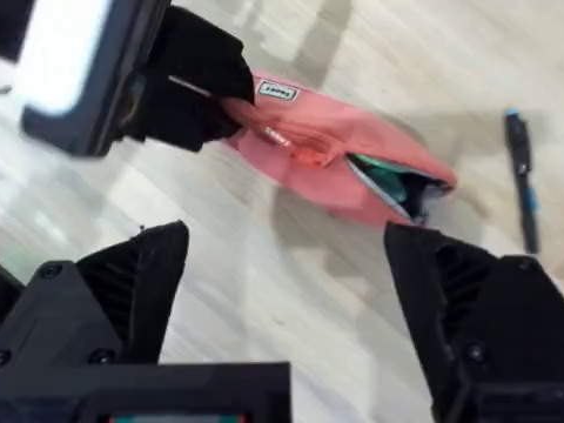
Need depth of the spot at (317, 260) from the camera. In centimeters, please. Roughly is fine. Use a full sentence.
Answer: The camera sees the spot at (317, 260) at a depth of 43 centimeters.
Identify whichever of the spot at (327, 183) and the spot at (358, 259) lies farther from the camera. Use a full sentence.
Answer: Comparing the spot at (358, 259) and the spot at (327, 183), the more distant object is the spot at (358, 259).
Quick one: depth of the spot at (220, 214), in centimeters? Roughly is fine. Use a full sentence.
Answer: Measured from the camera, the spot at (220, 214) is 44 centimeters away.
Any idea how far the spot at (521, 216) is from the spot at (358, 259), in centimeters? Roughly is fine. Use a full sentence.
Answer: distance from the spot at (521, 216) to the spot at (358, 259) is roughly 15 centimeters
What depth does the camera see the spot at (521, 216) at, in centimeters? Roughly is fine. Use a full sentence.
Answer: Along the camera's viewing axis, the spot at (521, 216) is 39 centimeters out.
